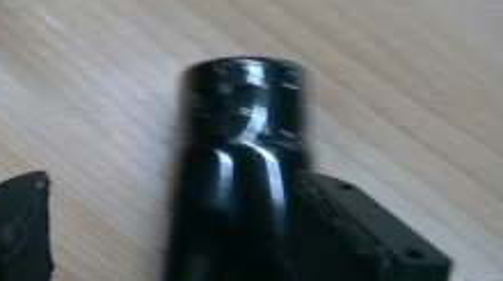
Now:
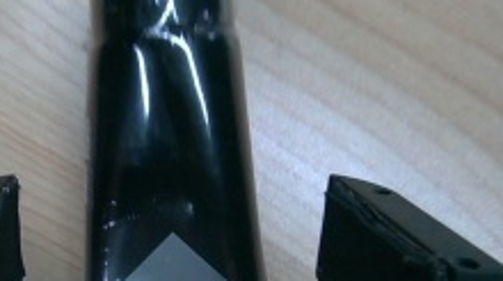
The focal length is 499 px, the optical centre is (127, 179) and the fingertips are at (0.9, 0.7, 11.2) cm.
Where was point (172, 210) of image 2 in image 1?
out of view
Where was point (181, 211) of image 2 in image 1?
out of view
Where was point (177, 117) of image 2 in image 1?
[253, 219]
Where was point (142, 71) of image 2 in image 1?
[223, 173]
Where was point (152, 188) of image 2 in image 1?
out of view
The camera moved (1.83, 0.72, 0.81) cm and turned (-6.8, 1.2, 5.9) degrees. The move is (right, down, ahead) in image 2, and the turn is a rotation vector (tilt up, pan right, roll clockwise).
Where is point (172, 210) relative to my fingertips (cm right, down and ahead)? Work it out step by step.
Same point in image 1: out of view, so can't triangulate
Depth ≈ 12.2 cm
Right of the camera = (x - centre x) * depth / focal length = (172 - 127) * 12.2 / 499 = 1.1 cm
Down from the camera = (y - centre y) * depth / focal length = (210 - 179) * 12.2 / 499 = 0.8 cm
From the fingertips = (right, down, depth) - fingertips = (1.1, 0.8, 12.2) - (0.9, 0.7, 11.2) = (0.2, 0.1, 1.0) cm
Would closing now pinch that exact spot? maybe
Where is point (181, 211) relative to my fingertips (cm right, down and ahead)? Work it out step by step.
Same point in image 1: out of view, so can't triangulate
Depth ≈ 12.2 cm
Right of the camera = (x - centre x) * depth / focal length = (181 - 127) * 12.2 / 499 = 1.3 cm
Down from the camera = (y - centre y) * depth / focal length = (211 - 179) * 12.2 / 499 = 0.8 cm
From the fingertips = (right, down, depth) - fingertips = (1.3, 0.8, 12.2) - (0.9, 0.7, 11.2) = (0.4, 0.1, 1.0) cm
Would closing now pinch that exact spot? maybe
